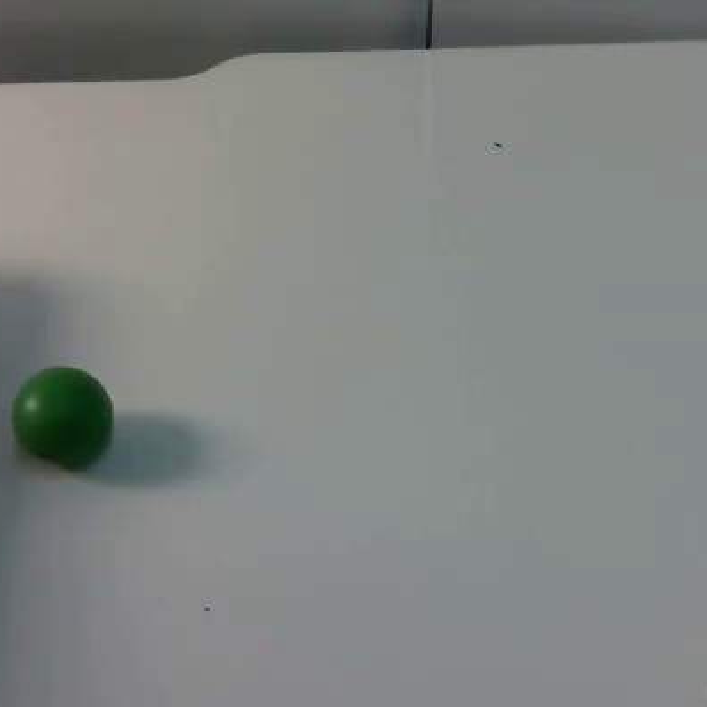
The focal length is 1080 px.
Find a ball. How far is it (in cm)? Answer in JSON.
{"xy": [63, 418], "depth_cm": 46.2}
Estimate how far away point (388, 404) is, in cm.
51.9
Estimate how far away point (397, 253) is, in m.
0.597
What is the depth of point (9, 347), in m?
0.546
